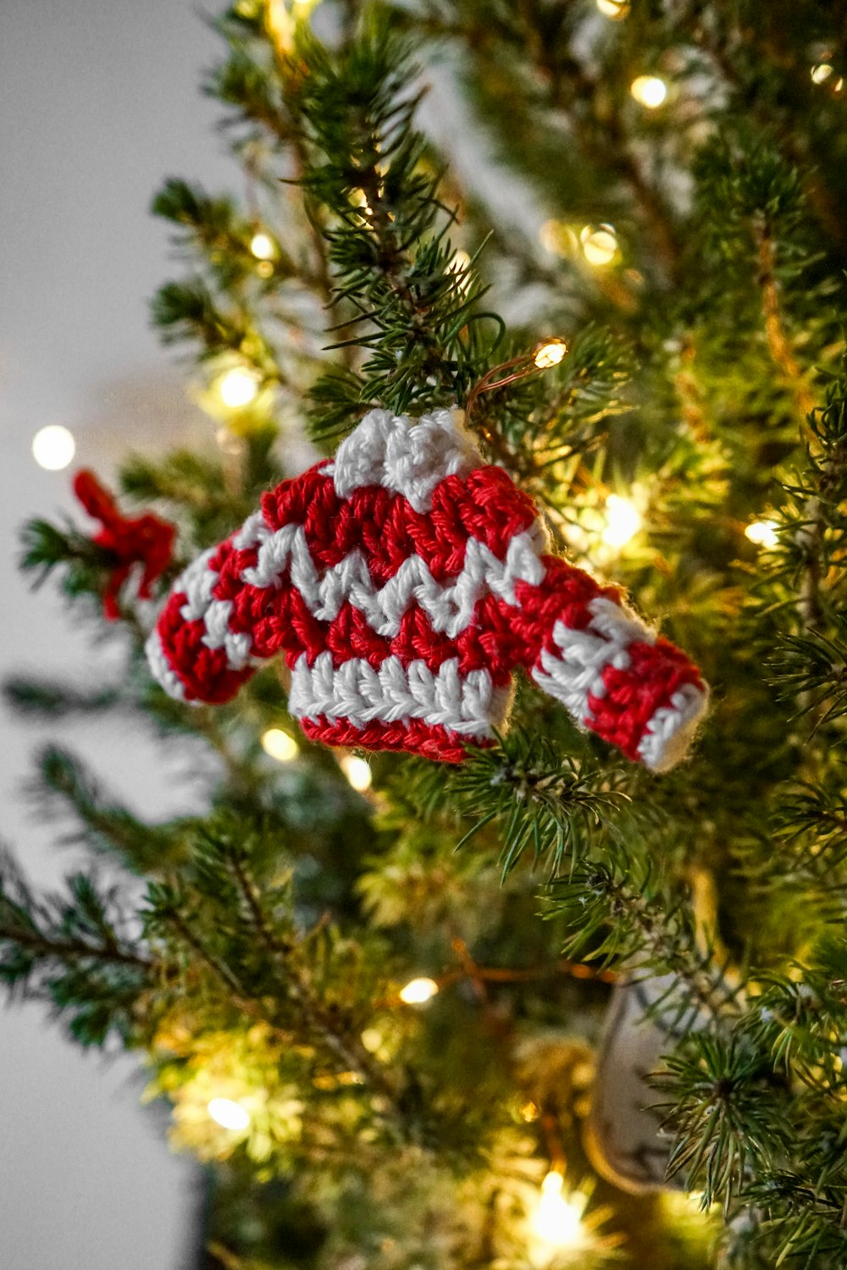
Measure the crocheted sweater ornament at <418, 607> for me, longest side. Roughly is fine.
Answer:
Approximately 87 mm
